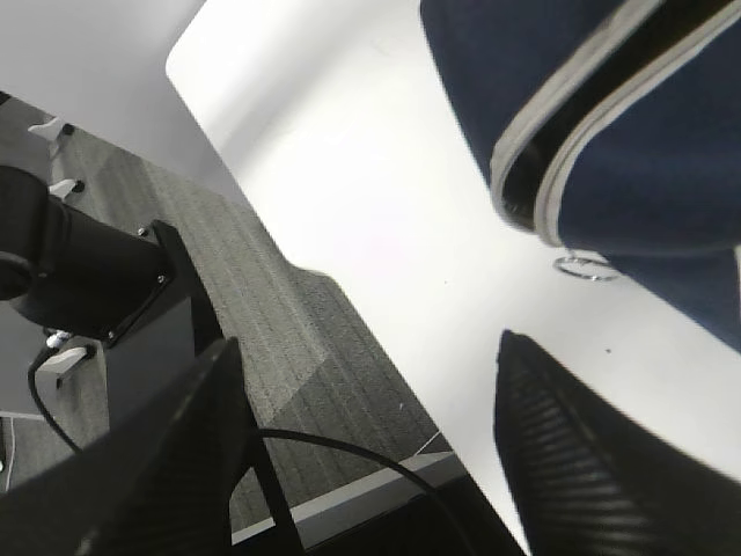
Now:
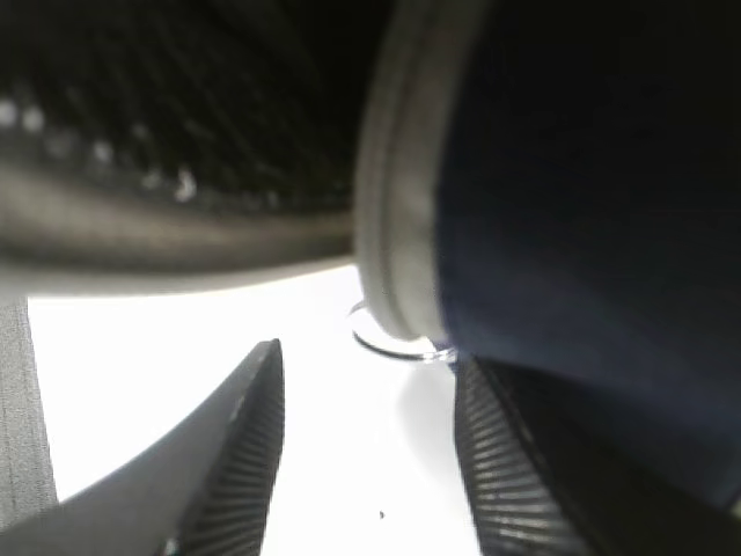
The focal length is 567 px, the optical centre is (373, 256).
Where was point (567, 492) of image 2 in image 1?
on the gripper
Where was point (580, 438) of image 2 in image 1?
on the gripper
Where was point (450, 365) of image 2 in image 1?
[622, 277]
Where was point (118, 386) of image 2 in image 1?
[416, 335]
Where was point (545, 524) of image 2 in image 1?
on the gripper
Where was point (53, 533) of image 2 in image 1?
on the gripper
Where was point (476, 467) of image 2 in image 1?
on the gripper
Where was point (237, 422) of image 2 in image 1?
on the gripper
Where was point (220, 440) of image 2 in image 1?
on the gripper
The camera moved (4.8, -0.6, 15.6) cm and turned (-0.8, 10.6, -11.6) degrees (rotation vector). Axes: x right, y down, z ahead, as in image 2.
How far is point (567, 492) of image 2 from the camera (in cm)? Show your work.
Same point in image 1: it moves with the camera, so can't triangulate
Depth ≈ 6.7 cm
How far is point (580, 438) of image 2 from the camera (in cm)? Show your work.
Same point in image 1: it moves with the camera, so can't triangulate
Depth ≈ 8.0 cm
